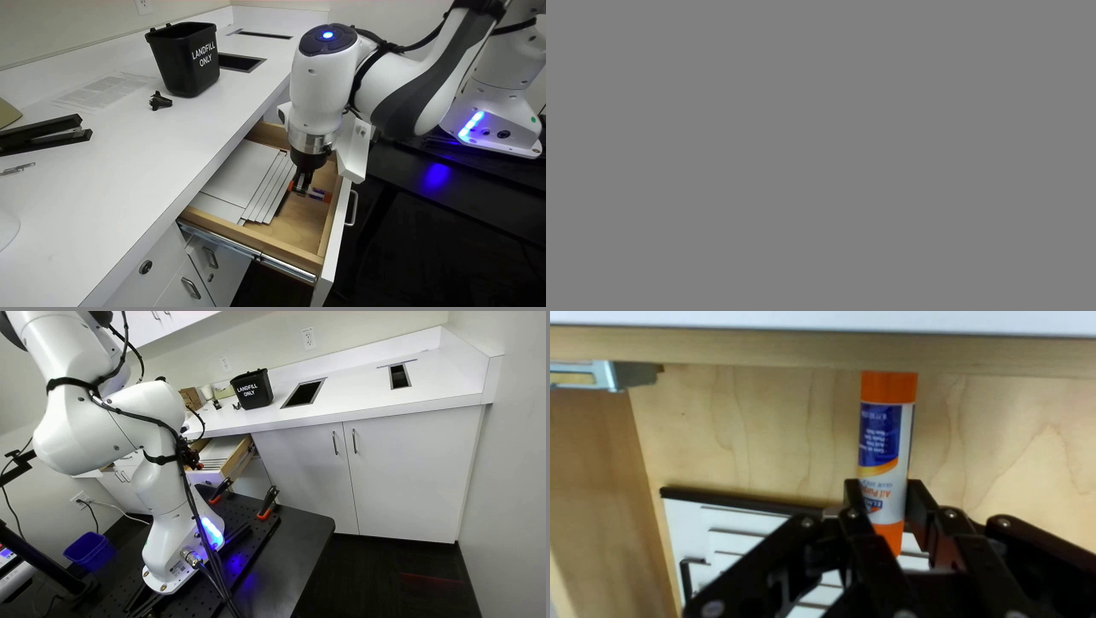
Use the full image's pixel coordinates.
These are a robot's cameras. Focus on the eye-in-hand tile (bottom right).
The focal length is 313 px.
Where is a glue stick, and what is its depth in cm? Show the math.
Location: (882, 440)
Edges: (858, 463), (908, 465)
Apparent size = sqrt((908 - 858)**2 + (465 - 463)**2) = 50 px
Real size ~ 2.4 cm
Depth = focal length * real size / apparent size = 313 * 2.4 / 50 = 15.0 cm
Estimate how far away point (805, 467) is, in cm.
22.1
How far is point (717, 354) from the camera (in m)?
0.116
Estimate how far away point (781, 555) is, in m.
0.100
